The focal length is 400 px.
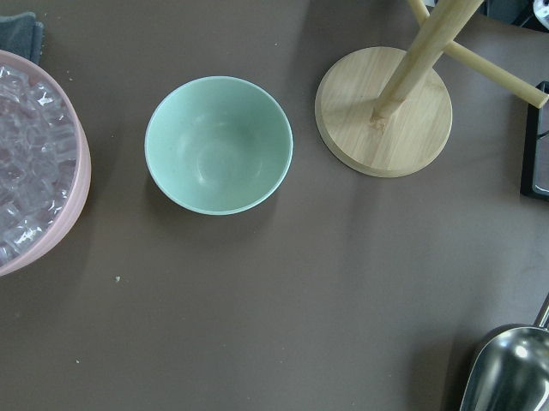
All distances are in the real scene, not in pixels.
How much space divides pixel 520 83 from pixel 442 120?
16.1 cm

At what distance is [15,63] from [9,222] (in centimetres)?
13.3

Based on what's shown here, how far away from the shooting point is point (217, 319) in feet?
1.25

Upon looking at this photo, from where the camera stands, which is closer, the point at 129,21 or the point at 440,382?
the point at 440,382

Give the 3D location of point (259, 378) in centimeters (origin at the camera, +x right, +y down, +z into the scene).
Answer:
(-1.5, 16.5, 37.3)

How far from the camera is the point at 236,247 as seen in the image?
399mm

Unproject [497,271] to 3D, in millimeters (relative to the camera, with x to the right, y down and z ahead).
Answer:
(228, 70, 407)

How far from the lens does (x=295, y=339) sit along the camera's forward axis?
0.38 m

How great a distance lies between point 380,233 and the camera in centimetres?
40.9

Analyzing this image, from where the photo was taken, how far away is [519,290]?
15.90 inches

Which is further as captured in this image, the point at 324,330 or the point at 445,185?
the point at 445,185

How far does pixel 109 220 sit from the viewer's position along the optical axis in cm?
39.8

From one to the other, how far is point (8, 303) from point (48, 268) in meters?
0.05

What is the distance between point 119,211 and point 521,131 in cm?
44.5

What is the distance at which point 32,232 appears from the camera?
1.009 feet

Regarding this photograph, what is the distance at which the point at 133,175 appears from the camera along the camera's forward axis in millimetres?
409

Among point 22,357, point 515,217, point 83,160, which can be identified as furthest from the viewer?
point 515,217

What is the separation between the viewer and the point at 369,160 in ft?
1.36

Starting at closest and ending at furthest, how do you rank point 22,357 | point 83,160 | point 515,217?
point 83,160 < point 22,357 < point 515,217

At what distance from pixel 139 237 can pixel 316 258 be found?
0.18 metres

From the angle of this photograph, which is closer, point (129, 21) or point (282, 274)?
point (282, 274)

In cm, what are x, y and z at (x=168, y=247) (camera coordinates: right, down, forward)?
(-10.6, 4.4, 39.5)

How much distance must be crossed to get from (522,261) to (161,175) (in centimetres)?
37.4
